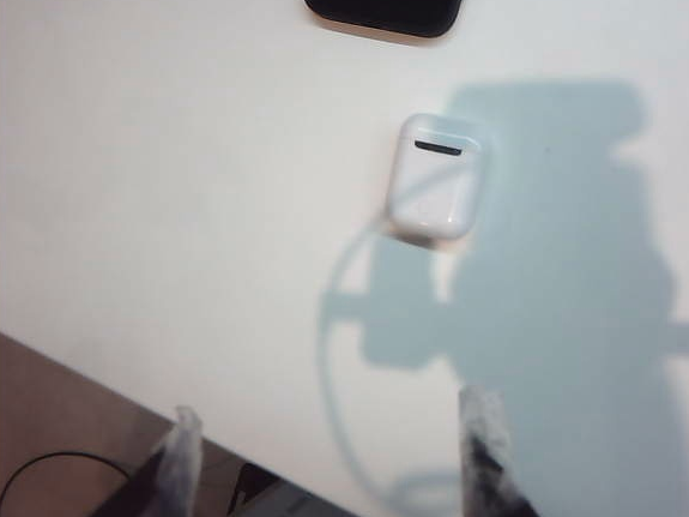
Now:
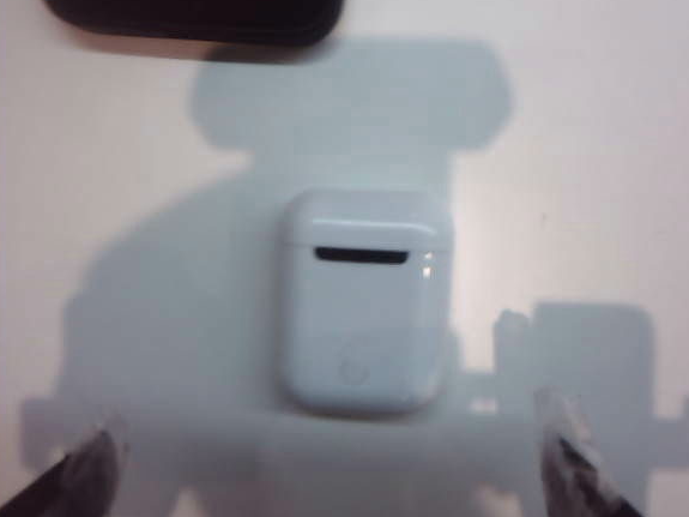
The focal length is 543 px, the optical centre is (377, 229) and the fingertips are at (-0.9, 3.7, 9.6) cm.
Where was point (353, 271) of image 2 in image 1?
[432, 155]
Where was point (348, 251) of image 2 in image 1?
[431, 145]
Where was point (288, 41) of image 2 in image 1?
[425, 34]
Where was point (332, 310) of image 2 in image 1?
[418, 174]
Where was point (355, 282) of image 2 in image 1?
[432, 161]
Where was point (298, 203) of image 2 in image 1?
[412, 118]
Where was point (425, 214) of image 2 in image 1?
[476, 134]
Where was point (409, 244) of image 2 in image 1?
[463, 146]
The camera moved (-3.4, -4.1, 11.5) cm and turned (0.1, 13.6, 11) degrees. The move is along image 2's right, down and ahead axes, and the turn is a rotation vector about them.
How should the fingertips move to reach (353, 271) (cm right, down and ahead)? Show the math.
In image 1: (432, 155)
Lens distortion: small
Corrected for the turn = (432, 155) rotated by (-0.1, -13.6, -11) degrees = (288, 159)
Parallax in y = 159 − 271 = -112 px
Pixels from centre = 159 − 229 = -70 px
Depth = (focal length × move down − pixels from centre × move ahead) / parallax = (543 × (-4.1) − (-70) × 11.5) / (-112) = (-2226.3 − (-805)) / (-112) = -1421.3 / (-112) = 12.7 cm
Right of the camera = (x − centre x) × depth / focal length = (353 − 377) × 12.7 / 543 = -0.6 cm
Down from the camera = (y − centre y) × depth / focal length = (271 − 229) × 12.7 / 543 = 1.0 cm
From the fingertips = (right, down, depth) − fingertips = (-0.6, 1.0, 12.7) − (-0.9, 3.7, 9.6) = (0.3, -2.7, 3.1) cm
Between the fingers? no
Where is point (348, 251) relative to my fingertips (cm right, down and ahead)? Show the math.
In image 1: (431, 145)
Lens distortion: small
Corrected for the turn = (431, 145) rotated by (-0.1, -13.6, -11) degrees = (285, 149)
Parallax in y = 149 − 251 = -102 px
Pixels from centre = 149 − 229 = -80 px
Depth = (focal length × move down − pixels from centre × move ahead) / parallax = (543 × (-4.1) − (-80) × 11.5) / (-102) = (-2226.3 − (-920)) / (-102) = -1306.3 / (-102) = 12.8 cm
Right of the camera = (x − centre x) × depth / focal length = (348 − 377) × 12.8 / 543 = -0.7 cm
Down from the camera = (y − centre y) × depth / focal length = (251 − 229) × 12.8 / 543 = 0.5 cm
From the fingertips = (right, down, depth) − fingertips = (-0.7, 0.5, 12.8) − (-0.9, 3.7, 9.6) = (0.2, -3.2, 3.2) cm
Between the fingers? no
